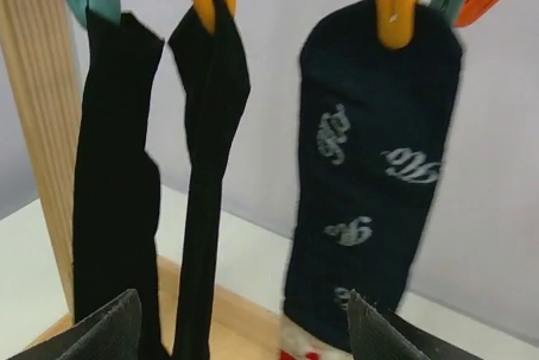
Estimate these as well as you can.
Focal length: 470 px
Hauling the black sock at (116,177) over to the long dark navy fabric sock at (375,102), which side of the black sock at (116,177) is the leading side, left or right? right
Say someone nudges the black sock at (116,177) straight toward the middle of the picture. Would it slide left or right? right
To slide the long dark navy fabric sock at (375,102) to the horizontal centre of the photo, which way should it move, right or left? left
